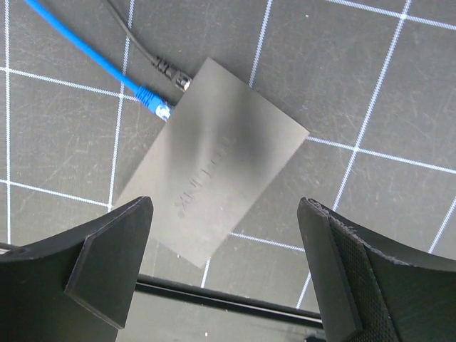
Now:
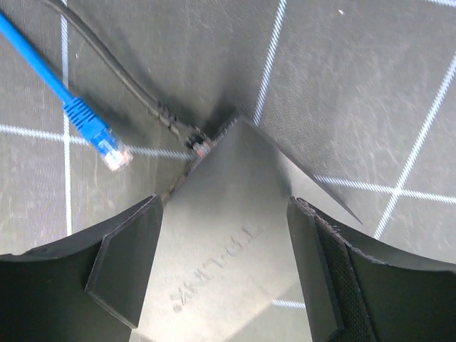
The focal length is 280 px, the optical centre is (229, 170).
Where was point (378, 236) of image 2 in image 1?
[343, 186]
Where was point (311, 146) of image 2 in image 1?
[289, 109]
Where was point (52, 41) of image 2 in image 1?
[121, 31]
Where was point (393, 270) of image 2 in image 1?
on the gripper
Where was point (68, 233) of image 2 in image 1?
[113, 167]
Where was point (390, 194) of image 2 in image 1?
[351, 151]
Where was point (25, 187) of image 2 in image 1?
[89, 129]
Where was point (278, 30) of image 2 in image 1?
[265, 27]
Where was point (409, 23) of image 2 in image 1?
[354, 24]
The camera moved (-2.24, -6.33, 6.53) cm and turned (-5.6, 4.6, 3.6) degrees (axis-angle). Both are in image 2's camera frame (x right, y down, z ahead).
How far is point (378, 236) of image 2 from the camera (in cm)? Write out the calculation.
Match in image 1: (343, 186)
Lens distortion: small
Corrected for the turn = (343, 186) rotated by (5.6, -4.6, -3.6) degrees = (318, 152)
Shift in y = 152 - 236 = -84 px
Pixels from centre = 152 - 170 = -18 px
Depth = (focal length * move down - pixels from centre * move ahead) / shift = (280 * (-6.33) - (-18) * 6.53) / (-84) = (-1772.4 - (-117.54)) / (-84) = -1654.86 / (-84) = 19.7 cm
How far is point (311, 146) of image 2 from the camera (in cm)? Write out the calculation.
Match in image 1: (289, 109)
Lens distortion: small
Corrected for the turn = (289, 109) rotated by (5.6, -4.6, -3.6) degrees = (262, 78)
Shift in y = 78 - 146 = -68 px
Pixels from centre = 78 - 170 = -92 px
Depth = (focal length * move down - pixels from centre * move ahead) / shift = (280 * (-6.33) - (-92) * 6.53) / (-68) = (-1772.4 - (-600.76)) / (-68) = -1171.64 / (-68) = 17.2 cm
